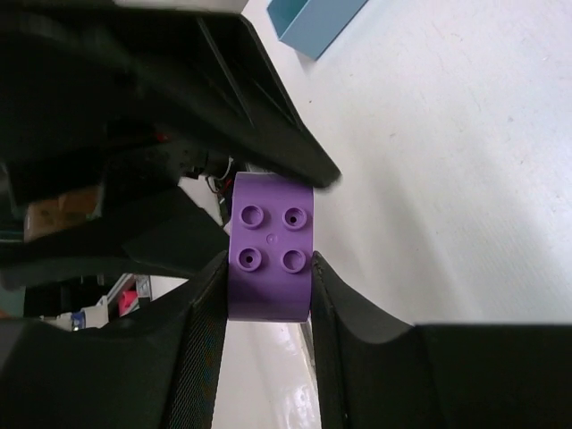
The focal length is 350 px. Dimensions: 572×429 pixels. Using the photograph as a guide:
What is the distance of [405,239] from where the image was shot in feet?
1.250

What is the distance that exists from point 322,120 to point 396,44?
133 millimetres

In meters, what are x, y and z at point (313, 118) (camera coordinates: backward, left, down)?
(-0.508, -0.039, -0.147)

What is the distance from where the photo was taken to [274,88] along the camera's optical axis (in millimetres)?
142

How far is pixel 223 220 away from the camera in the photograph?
0.671 metres

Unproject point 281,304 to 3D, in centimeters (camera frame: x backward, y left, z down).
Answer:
(-13.0, 0.2, 3.1)

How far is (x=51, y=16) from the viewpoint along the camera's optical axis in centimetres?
9.5

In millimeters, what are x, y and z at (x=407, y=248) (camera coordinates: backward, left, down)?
(-378, -132, 31)

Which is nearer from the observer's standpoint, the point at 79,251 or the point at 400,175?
the point at 79,251

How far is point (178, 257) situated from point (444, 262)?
0.890 feet

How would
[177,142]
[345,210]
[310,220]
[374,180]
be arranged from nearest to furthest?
[310,220] < [177,142] < [374,180] < [345,210]

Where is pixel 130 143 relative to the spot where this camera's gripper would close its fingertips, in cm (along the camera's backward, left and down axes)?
(-1.7, 6.9, -5.3)

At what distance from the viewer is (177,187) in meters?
0.213

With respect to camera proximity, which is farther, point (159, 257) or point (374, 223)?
point (374, 223)

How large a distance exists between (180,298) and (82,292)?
2331 mm

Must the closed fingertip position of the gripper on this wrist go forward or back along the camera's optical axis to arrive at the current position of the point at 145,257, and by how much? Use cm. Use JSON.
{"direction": "forward", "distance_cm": 2.4}

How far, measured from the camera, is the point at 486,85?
0.332 metres

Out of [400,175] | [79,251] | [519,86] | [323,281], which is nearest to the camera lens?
[323,281]

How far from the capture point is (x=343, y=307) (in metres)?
0.087

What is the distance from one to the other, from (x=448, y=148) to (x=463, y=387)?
36.7 centimetres

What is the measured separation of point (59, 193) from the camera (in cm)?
16.8

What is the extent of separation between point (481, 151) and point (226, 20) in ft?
0.930

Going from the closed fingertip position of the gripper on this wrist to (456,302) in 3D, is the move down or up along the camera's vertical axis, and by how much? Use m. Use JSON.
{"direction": "down", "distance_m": 0.063}

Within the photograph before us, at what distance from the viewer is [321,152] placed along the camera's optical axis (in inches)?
5.35

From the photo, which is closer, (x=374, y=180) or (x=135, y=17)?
(x=135, y=17)

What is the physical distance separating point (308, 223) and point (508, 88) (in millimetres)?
293

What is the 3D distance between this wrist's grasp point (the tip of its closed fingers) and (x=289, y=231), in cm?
2.2
